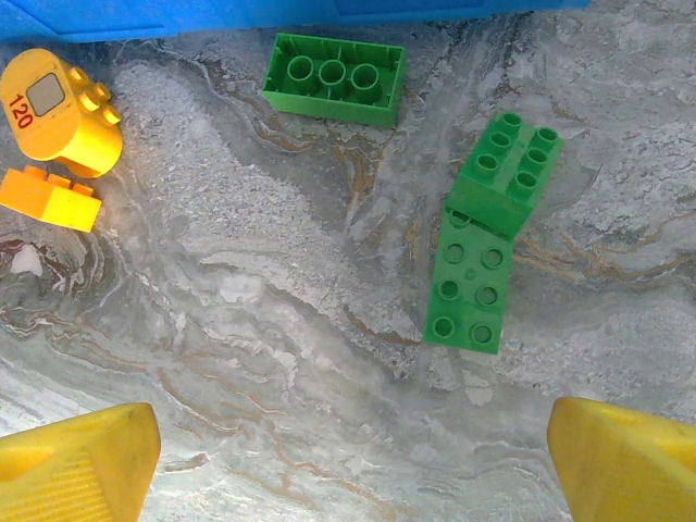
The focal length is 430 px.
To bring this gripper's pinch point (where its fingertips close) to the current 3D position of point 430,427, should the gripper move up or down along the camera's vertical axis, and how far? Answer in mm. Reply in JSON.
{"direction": "down", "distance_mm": 41}

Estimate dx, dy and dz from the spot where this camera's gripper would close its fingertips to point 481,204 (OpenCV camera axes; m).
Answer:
(0.052, -0.058, 0.077)

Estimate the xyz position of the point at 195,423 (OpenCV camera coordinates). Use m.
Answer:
(-0.078, 0.082, 0.215)

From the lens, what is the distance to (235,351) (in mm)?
215

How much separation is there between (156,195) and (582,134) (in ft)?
0.72

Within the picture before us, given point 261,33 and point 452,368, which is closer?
point 452,368

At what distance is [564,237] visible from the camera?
0.636ft

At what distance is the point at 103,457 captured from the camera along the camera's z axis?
0.246ft

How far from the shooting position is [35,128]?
21.3cm

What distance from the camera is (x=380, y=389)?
20.1cm

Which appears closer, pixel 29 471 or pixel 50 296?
pixel 29 471

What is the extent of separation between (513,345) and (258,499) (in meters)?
0.14

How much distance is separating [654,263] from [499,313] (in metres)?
0.08

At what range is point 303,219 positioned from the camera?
21.7 cm

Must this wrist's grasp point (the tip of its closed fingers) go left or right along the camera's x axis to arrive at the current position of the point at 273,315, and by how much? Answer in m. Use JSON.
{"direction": "left", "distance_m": 0.039}

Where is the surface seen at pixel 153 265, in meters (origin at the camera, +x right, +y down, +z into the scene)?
(-0.106, 0.002, 0.229)

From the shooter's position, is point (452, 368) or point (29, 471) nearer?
point (29, 471)

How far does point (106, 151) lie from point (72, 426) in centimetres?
19.4

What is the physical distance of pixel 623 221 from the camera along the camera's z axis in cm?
19.0

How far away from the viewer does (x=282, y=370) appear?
21.0 centimetres

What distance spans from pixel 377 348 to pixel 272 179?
0.10 meters

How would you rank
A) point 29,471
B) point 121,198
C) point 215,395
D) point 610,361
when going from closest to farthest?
point 29,471 < point 610,361 < point 215,395 < point 121,198

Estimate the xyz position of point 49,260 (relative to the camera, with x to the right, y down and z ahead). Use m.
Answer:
(-0.172, -0.001, 0.240)

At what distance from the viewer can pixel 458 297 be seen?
0.592 feet

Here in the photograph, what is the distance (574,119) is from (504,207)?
0.07 meters

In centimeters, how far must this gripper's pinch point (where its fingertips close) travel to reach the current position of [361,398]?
11.3

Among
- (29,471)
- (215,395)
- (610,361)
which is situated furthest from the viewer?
(215,395)
